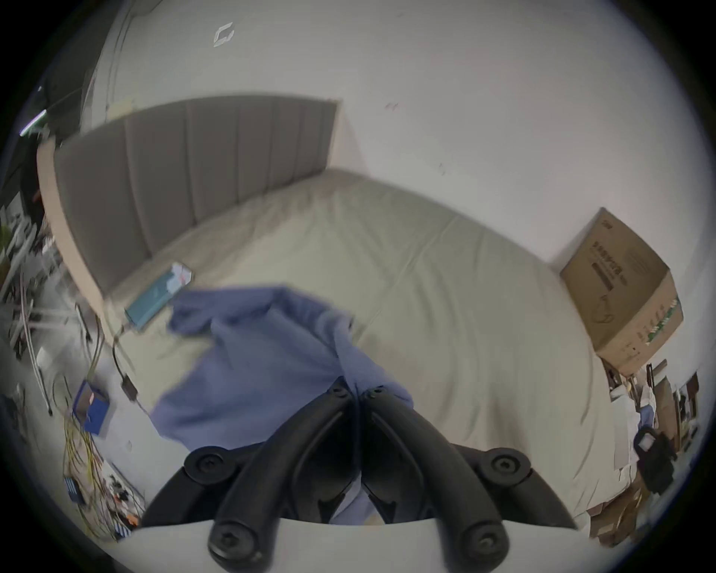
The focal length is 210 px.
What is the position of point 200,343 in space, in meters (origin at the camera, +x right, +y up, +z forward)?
(-0.255, -0.091, 0.273)

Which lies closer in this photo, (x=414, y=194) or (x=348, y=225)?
(x=348, y=225)

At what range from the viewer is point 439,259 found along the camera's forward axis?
0.592 metres

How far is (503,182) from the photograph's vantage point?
798 mm

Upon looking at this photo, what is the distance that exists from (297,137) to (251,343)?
2.542 ft

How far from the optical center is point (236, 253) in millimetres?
437

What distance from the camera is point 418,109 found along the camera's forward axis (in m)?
0.746

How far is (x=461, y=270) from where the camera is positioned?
0.581 m

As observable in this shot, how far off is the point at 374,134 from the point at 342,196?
1.523ft

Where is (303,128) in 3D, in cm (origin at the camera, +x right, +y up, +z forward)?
(-22.0, 63.2, 67.4)

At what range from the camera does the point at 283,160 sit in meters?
0.674

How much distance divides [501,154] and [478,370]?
98.1 centimetres

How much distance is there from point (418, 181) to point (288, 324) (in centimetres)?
98.3

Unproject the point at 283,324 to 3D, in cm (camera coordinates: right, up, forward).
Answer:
(-11.6, -5.8, 31.4)

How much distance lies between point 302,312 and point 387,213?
1.831 feet

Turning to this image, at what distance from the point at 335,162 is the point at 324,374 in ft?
3.736

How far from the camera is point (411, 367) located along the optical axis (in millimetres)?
332

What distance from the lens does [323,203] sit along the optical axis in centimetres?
69.7

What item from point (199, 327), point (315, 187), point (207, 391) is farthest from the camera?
point (315, 187)

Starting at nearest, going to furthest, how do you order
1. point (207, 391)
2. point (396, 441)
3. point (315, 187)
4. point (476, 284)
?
point (396, 441) < point (207, 391) < point (476, 284) < point (315, 187)

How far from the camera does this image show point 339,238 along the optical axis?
555 millimetres

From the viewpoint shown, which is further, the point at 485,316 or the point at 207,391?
the point at 485,316

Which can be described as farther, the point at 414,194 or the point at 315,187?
the point at 414,194
